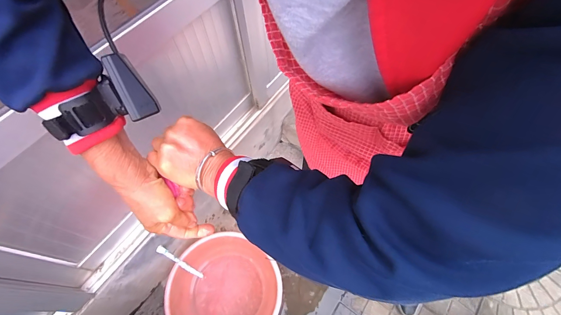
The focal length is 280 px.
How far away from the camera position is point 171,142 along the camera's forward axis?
33.3 centimetres

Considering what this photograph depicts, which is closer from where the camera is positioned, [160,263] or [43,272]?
[43,272]

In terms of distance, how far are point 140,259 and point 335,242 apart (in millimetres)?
811

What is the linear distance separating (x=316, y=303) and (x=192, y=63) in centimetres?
87.4

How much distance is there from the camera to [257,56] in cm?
81.2

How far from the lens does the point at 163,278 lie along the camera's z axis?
1011 millimetres

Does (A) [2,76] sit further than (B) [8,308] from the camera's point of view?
No

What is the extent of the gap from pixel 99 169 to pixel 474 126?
0.320 metres

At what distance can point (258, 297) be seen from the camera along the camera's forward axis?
98.2 cm

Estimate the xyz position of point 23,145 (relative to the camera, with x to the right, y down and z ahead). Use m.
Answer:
(-0.415, -0.019, 0.459)

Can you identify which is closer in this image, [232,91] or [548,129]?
[548,129]

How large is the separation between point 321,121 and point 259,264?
0.720 metres

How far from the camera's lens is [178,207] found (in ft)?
1.111

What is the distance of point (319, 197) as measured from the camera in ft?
0.708

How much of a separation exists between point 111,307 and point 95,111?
31.57 inches

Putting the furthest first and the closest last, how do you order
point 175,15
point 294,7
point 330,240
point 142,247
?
point 142,247 → point 175,15 → point 330,240 → point 294,7

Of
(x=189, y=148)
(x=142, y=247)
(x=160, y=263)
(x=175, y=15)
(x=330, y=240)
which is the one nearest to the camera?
(x=330, y=240)

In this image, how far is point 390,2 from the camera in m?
0.121

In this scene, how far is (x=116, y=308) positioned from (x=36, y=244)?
0.408 m

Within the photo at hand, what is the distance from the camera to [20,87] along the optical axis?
0.775 feet

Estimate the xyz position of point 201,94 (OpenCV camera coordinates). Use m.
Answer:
(-0.214, -0.171, 0.767)

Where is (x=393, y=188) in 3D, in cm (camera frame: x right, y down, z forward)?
(6.0, 1.6, 15.1)

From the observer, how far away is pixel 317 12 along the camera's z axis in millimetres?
136
